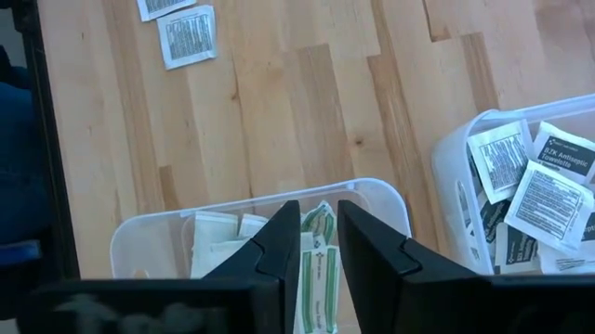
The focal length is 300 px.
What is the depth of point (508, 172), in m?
0.23
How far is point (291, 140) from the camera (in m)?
0.27
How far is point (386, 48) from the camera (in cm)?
26.6
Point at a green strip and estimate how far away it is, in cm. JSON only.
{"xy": [307, 269], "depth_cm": 25.7}
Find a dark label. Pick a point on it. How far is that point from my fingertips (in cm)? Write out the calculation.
Where the fingertips would meet: at (325, 217), depth ≈ 10.9 cm
Dark label: at (562, 154), depth ≈ 23.4 cm
Forward = object depth - fingertip depth = 23.4 - 10.9 = 12.5 cm
Right of the fingertips ≈ 19.8 cm
Down from the fingertips ≈ -2.7 cm
Straight-line distance = sqrt(forward^2 + right^2 + down^2) = sqrt(12.5^2 + 19.8^2 + (-2.7)^2) = 23.6 cm
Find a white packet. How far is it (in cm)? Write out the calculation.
Pixel: (500, 147)
Edges: (496, 128), (515, 187)
Span in pixels = sqrt((515 - 496)^2 + (187 - 128)^2) = 62 px
Actual span ≈ 4.8 cm
Depth = focal length * actual span / span in pixels = 300 * 4.8 / 62 = 23.2 cm
